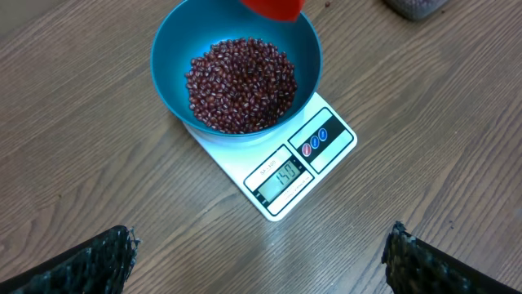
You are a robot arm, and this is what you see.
in-plane offset from the gripper's centerline to the blue bowl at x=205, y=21 (m) = left 0.06 and up 0.07
the white scale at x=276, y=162 z distance from camera (m) = 0.31
the white scale L/R of the gripper = right
remaining fingertip advance to the blue bowl (m) = 0.26
